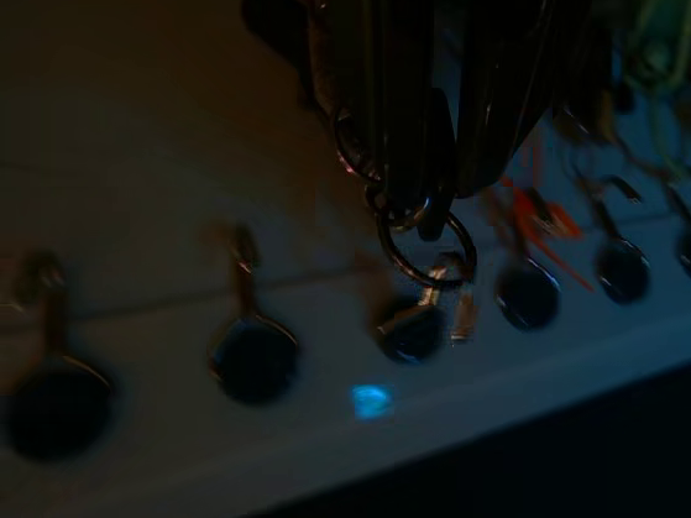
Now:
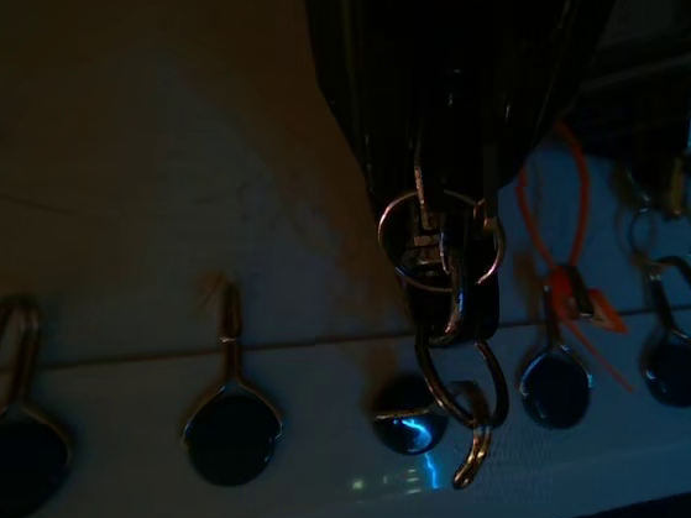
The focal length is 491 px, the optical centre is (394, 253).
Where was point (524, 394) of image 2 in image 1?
[502, 304]
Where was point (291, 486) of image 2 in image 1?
[313, 402]
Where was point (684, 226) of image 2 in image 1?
[616, 152]
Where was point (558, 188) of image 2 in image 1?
hidden
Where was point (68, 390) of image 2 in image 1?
[99, 337]
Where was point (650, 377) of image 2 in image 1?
[604, 281]
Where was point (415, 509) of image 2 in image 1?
[424, 411]
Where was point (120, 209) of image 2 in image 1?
[124, 170]
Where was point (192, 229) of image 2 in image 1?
[193, 184]
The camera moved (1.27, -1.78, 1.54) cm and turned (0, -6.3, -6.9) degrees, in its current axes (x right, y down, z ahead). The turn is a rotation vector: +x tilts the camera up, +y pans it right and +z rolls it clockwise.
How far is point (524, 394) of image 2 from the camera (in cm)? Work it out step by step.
Same point in image 1: (502, 304)
Lens distortion: small
Without the rotation = (502, 304) rotated by (0, 6.3, 6.9) degrees = (553, 322)
Parallax in y = 322 - 394 = -72 px
Pixels from centre = 322 - 253 = 69 px
Depth = (focal length * move down - pixels from centre * move ahead) / parallax = (491 * (-1.78) - 69 * 1.54) / (-72) = (-873.98 - 106.26) / (-72) = -980.24 / (-72) = 13.6 cm
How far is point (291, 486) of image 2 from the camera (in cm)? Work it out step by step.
Same point in image 1: (313, 402)
Lens distortion: small
Without the rotation = (313, 402) rotated by (0, 6.3, 6.9) degrees = (351, 392)
Parallax in y = 392 - 486 = -94 px
Pixels from centre = 392 - 253 = 139 px
Depth = (focal length * move down - pixels from centre * move ahead) / parallax = (491 * (-1.78) - 139 * 1.54) / (-94) = (-873.98 - 214.06) / (-94) = -1088.04 / (-94) = 11.6 cm
